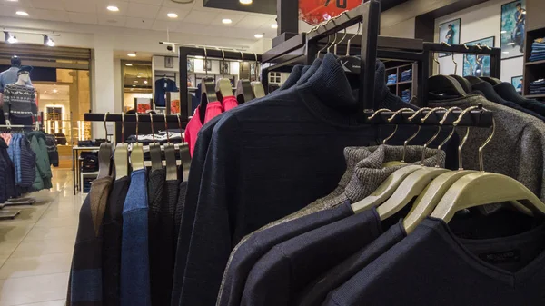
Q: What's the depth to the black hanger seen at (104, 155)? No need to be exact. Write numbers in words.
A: One hundred forty-seven centimetres.
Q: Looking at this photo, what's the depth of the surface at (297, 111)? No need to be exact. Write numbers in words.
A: One hundred fourteen centimetres.
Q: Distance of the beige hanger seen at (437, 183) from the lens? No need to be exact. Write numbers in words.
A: Ninety-four centimetres.
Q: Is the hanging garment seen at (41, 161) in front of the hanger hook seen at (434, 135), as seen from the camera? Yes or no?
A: No.
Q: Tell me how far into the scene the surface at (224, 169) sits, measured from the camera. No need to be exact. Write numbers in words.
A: One hundred eight centimetres.
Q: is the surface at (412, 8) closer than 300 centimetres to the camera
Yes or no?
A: No.
